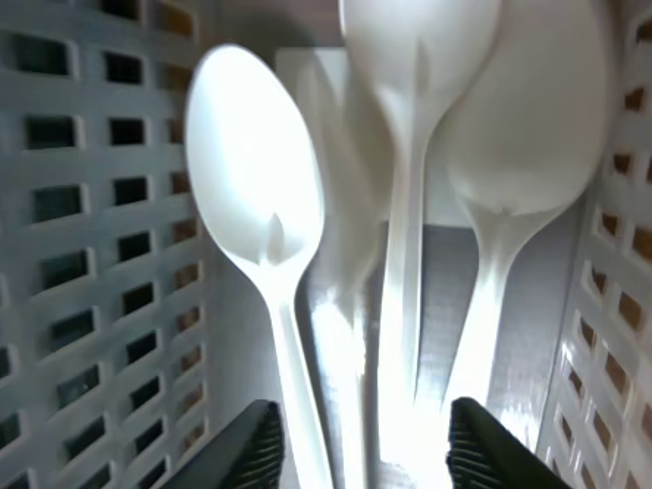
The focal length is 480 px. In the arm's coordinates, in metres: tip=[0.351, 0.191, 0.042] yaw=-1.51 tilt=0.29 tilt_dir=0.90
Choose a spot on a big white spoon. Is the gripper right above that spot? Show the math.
Big white spoon: at (526, 127)
Going straight down, the gripper lands at: (393, 342)
Gap right in the picture ≈ 0.033 m
Gap up in the picture ≈ 0.061 m
Picture right, in the arm's axes = (cos(yaw), sin(yaw)) = (cos(-1.51), sin(-1.51)) = (0.061, -0.998)
Picture up, in the arm's axes = (-sin(yaw), cos(yaw)) = (0.998, 0.061)
Move = gap right * picture right + gap up * picture up = 0.033 * (0.061, -0.998) + 0.061 * (0.998, 0.061) = (0.063, -0.029) m
New position = tip + move = (0.351, 0.191) + (0.063, -0.029) = (0.414, 0.162) m
Length of the move = sqrt(0.063^2 + (-0.029)^2) = 0.069 m
Lined up (within 0.02 m)? 0.069 >= 0.02, so no
